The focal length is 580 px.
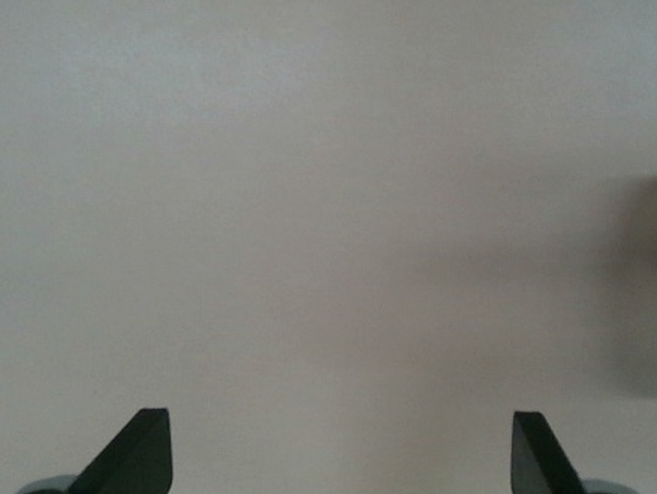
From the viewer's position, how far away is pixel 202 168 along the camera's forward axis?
61.9 cm

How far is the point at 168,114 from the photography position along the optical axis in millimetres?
607

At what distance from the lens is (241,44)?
583 millimetres

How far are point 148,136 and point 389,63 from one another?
10.26 inches

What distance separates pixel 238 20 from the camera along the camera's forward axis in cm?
57.7

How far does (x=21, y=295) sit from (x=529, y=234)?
563mm

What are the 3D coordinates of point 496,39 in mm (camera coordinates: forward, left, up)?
(561, -168, 208)

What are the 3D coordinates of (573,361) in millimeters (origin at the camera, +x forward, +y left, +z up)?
(644, -280, -131)

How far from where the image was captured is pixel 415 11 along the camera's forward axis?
22.08 inches

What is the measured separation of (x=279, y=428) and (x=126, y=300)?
22.8 cm

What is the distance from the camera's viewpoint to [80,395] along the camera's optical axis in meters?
0.700

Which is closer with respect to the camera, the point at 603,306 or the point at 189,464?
the point at 603,306

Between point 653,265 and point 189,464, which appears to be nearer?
point 653,265

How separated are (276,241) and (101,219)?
0.621 feet

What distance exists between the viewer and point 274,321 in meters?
0.658

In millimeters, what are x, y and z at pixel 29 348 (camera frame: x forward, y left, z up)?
(689, 337, -114)

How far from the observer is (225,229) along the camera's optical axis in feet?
2.083

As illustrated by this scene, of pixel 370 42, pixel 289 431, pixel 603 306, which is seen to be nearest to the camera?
pixel 370 42

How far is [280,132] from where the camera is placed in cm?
60.3

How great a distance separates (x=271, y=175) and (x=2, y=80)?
290 mm

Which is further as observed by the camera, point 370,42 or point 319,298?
point 319,298

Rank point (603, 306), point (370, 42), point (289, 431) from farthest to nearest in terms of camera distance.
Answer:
point (289, 431)
point (603, 306)
point (370, 42)

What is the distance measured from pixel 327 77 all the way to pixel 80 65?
0.251 meters
